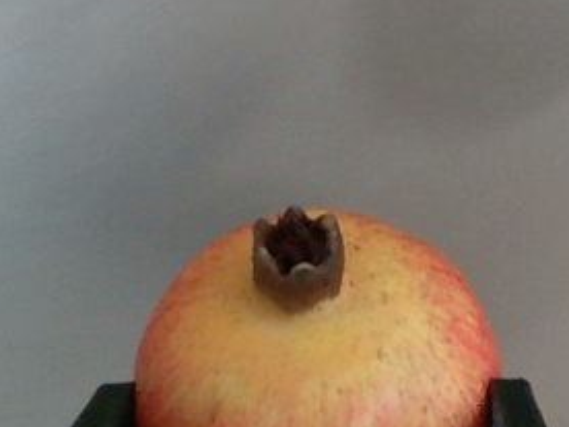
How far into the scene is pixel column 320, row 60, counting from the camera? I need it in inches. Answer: 10.4 in
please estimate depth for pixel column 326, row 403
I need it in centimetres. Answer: 12.7 cm
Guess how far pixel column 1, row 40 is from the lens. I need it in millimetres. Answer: 263 mm
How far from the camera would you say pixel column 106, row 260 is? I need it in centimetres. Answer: 30.8 cm
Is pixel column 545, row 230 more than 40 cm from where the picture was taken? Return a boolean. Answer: false
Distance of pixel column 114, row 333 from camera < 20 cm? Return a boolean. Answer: false
